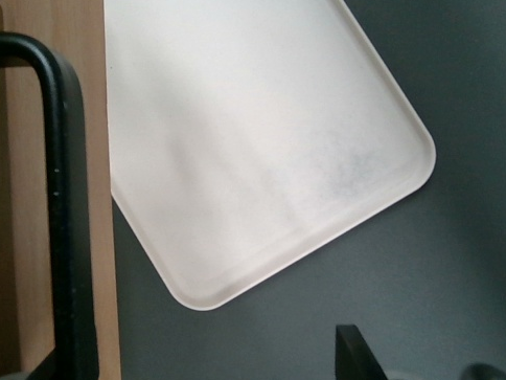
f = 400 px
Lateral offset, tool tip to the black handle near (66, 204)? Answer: left 0.038 metres
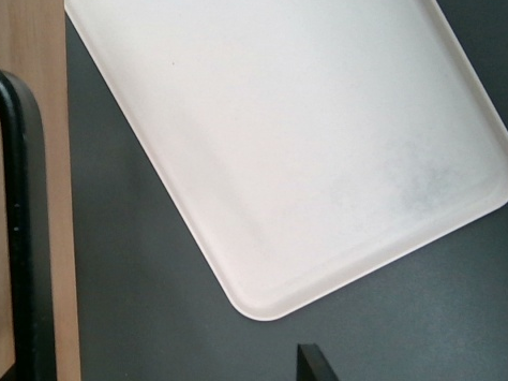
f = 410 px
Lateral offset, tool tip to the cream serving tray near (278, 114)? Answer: right 0.079 metres
